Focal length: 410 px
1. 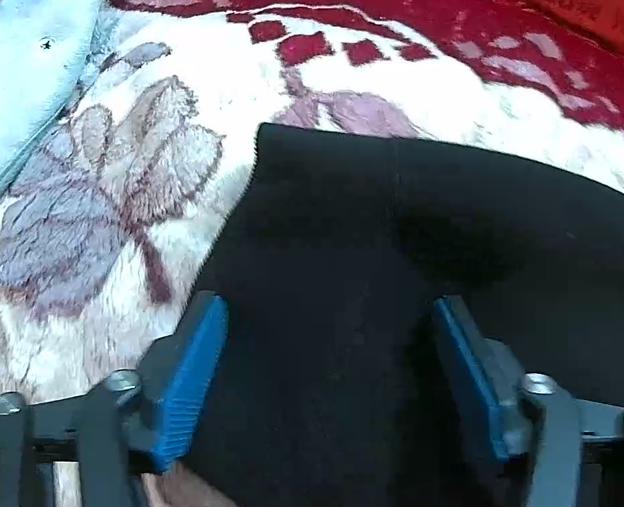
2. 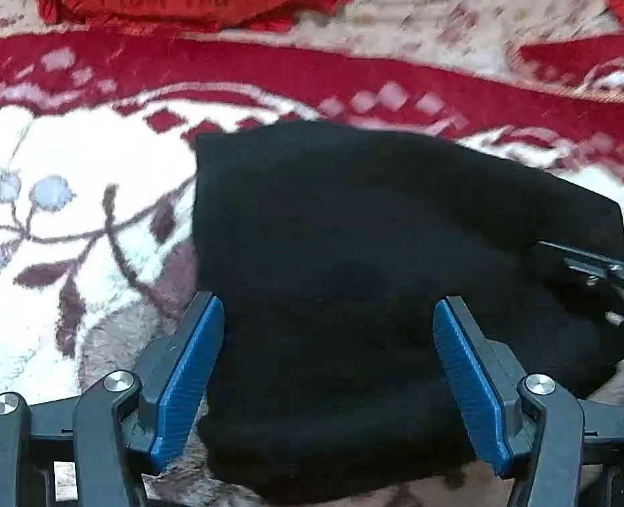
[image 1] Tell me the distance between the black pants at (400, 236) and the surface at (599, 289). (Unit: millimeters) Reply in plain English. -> Around 72 mm.
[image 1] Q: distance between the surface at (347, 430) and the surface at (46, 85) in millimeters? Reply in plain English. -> Roughly 215 mm.
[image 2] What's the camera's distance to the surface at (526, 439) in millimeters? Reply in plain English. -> Approximately 67 mm.
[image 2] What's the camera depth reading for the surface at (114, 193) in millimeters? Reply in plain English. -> Somewhere near 204 mm.
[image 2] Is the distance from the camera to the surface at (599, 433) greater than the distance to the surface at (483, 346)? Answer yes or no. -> no
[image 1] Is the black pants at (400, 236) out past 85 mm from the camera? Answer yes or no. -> yes
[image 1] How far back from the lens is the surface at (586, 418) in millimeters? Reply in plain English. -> 68 mm.
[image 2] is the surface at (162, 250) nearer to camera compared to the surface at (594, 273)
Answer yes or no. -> no
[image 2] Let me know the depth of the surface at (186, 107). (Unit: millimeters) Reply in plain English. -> Estimated at 249 mm.
